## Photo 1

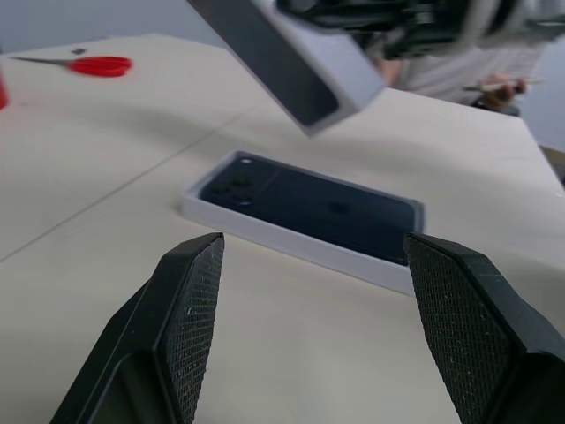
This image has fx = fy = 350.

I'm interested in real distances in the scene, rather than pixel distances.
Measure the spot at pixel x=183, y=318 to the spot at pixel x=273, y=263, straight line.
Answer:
16.4cm
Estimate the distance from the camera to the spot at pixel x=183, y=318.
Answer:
6.7cm
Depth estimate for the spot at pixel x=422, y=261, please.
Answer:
9.2cm
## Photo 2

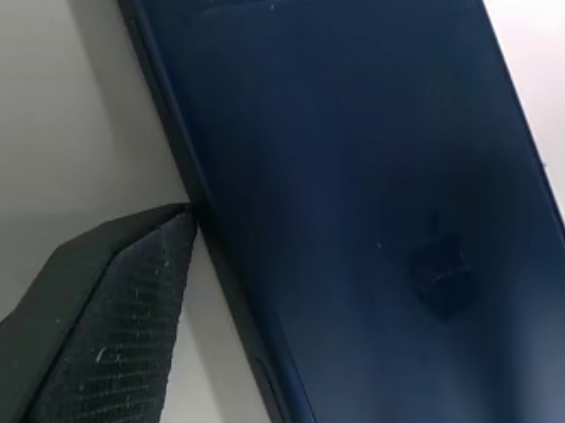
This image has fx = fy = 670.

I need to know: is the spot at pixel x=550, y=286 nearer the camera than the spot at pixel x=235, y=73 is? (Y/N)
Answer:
N
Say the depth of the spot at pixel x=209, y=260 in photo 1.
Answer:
8.8cm
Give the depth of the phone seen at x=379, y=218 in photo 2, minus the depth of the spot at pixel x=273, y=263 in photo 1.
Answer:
-12.2cm
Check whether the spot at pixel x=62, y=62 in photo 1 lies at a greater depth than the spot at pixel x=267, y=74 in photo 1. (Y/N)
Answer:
Y
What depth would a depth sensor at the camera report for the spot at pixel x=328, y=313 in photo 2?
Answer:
10.0cm
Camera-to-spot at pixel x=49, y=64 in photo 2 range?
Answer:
10.4cm
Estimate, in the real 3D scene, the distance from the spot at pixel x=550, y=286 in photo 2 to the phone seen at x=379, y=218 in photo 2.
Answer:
4.3cm
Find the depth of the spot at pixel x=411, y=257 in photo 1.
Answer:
10.0cm
